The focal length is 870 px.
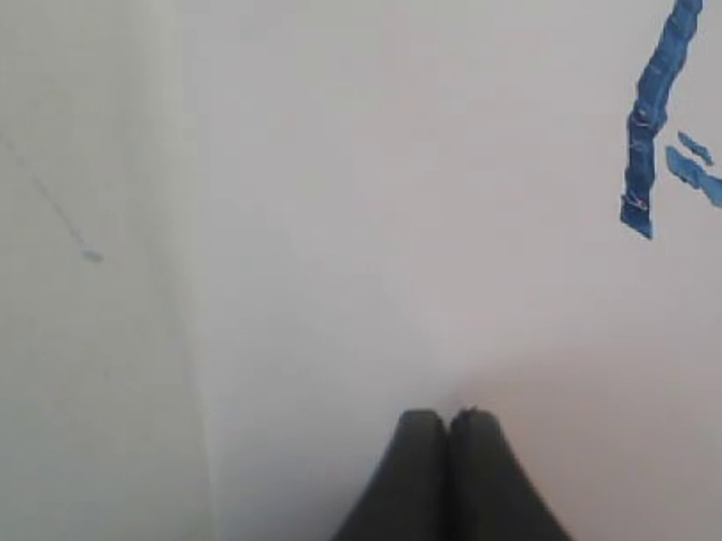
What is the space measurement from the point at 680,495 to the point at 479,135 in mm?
73

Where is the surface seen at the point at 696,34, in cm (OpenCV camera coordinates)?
(8.1, -5.7, 20.4)

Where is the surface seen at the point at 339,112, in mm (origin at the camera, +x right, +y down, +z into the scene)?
(-4, -27, 150)

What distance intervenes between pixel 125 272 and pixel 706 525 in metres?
0.103

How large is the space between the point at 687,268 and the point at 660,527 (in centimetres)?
5.3

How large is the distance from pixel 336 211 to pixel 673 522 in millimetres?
76

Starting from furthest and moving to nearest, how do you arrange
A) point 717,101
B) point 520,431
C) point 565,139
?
1. point 717,101
2. point 565,139
3. point 520,431

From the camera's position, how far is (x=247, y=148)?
0.456 feet

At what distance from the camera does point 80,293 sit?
120mm

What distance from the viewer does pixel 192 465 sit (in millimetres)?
116

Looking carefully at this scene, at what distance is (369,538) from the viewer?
85 mm

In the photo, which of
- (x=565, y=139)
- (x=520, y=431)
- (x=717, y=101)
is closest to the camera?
(x=520, y=431)

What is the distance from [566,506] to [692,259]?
6.3 centimetres

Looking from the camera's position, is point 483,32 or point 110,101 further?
point 483,32

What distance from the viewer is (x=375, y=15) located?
162 mm

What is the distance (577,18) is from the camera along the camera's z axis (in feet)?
0.616

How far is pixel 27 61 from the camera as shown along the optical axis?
0.130 m

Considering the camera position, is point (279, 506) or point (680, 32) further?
point (680, 32)

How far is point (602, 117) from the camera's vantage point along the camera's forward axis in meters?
0.178

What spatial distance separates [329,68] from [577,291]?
6.0 cm

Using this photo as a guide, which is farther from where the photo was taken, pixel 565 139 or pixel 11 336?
pixel 565 139

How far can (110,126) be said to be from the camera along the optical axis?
131mm

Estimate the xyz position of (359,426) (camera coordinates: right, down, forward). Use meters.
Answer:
(0.000, 0.023, 0.128)
